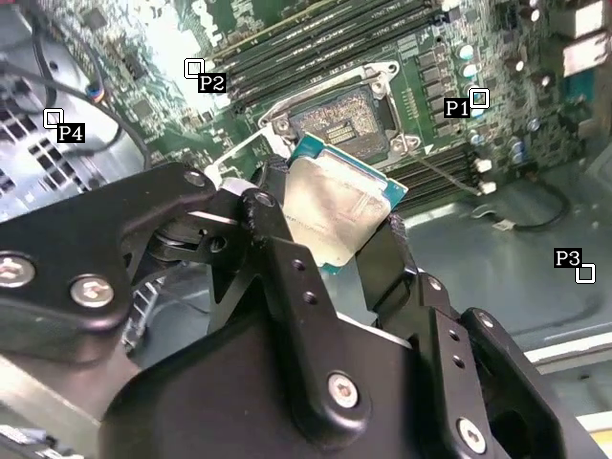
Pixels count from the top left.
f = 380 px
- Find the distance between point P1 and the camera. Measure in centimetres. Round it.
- ~26 cm
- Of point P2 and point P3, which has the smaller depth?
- point P3
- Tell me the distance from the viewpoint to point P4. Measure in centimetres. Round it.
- ~29 cm
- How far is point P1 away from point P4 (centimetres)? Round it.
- ~31 cm
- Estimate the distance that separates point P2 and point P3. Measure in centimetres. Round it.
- ~27 cm
